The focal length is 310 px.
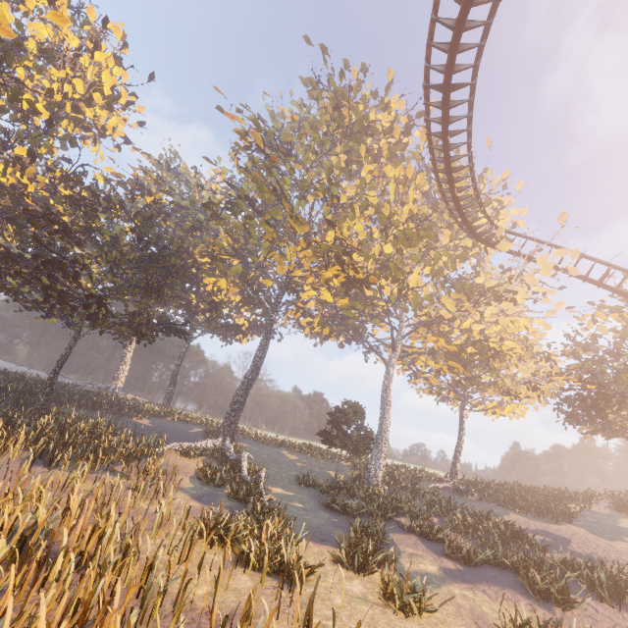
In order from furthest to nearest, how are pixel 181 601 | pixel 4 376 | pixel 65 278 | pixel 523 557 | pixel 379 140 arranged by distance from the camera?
1. pixel 379 140
2. pixel 4 376
3. pixel 65 278
4. pixel 523 557
5. pixel 181 601

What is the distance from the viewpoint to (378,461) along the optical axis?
2545 centimetres

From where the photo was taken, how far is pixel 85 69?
2727cm

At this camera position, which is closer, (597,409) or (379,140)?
(597,409)

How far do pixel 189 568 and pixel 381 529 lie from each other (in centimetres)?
1040

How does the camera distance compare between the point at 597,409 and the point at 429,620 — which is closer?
the point at 429,620

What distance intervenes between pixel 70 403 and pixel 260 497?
74.2ft

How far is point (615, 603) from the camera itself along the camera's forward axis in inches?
524

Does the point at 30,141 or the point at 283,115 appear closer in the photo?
the point at 30,141

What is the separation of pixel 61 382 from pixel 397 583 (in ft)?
129

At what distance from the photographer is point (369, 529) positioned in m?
15.0

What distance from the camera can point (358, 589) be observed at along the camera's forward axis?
34.6 feet

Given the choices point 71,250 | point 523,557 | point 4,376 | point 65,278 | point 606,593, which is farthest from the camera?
point 4,376

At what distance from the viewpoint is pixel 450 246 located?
32.2m

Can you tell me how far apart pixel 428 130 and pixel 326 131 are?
766 inches

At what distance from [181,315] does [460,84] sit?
155ft

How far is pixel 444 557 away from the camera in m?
14.9

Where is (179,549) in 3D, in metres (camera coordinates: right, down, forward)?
(-4.44, 7.73, 10.33)

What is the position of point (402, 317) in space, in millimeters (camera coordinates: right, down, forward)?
(9156, 354, 32375)

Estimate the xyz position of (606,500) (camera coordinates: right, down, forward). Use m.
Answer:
(29.46, 18.80, 31.58)

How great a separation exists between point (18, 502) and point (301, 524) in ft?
36.9

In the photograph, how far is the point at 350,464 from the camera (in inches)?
1217

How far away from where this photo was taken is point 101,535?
9.58 meters
